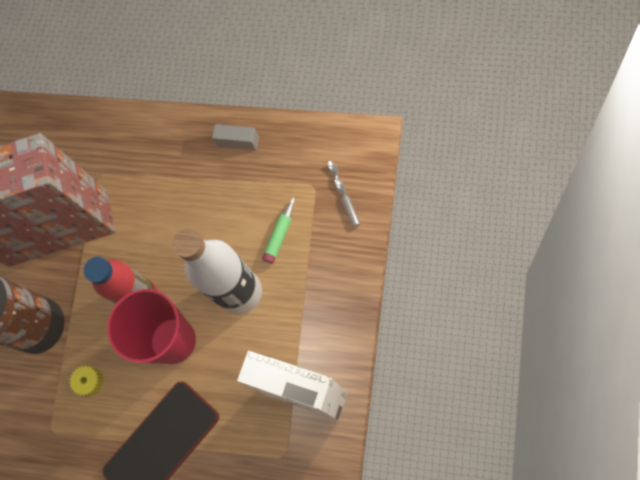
Input: How far back from the lens is the surface at (177,447)? (in millimeters)
Output: 983
Input: How far is the phone at (164,437) from me, looking through this camera? (in millimeters)
Output: 988
Input: Let me know the depth of the block at (235,137). (in millimeters)
Output: 1066
Input: Is the surface at (223,417) in front of the surface at (206,67), as seen from the camera?
Output: Yes.
